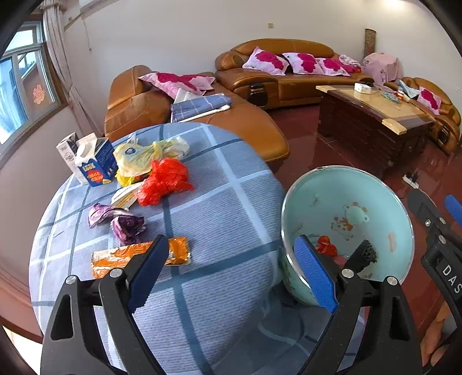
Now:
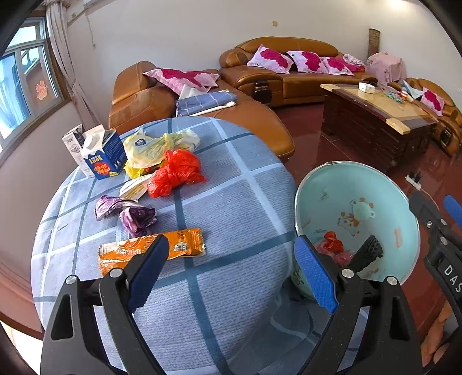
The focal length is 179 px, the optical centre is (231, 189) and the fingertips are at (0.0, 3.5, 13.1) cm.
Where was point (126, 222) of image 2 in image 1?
[116, 231]
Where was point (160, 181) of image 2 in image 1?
[148, 190]
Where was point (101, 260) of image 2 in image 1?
[94, 267]
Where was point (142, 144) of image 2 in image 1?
[131, 153]
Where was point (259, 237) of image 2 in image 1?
[243, 247]
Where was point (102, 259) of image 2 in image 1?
[95, 266]
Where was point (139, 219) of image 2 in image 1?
[128, 228]
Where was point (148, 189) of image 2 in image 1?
[138, 197]
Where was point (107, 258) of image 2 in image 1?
[99, 265]
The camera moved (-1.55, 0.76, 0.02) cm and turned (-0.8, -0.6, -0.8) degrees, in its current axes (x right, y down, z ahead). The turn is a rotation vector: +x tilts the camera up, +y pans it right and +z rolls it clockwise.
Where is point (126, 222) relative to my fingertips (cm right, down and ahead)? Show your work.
In image 1: (116, 231)
Lens distortion: too large to triangulate
Estimated depth ≈ 19.3 cm
Right of the camera ≈ -13.1 cm
Down from the camera ≈ 4.1 cm
Offset = (right, down, depth) − fingertips = (-13.1, 4.1, 19.3) − (0.0, 3.5, 13.1) = (-13.1, 0.6, 6.2) cm
Is that point where the fingertips would close? no
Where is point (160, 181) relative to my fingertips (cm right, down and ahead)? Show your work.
In image 1: (148, 190)
Lens distortion: too large to triangulate
Estimated depth ≈ 24.1 cm
Right of the camera ≈ -10.2 cm
Down from the camera ≈ -1.1 cm
Offset = (right, down, depth) − fingertips = (-10.2, -1.1, 24.1) − (0.0, 3.5, 13.1) = (-10.2, -4.6, 11.0) cm
Is that point where the fingertips would close? no
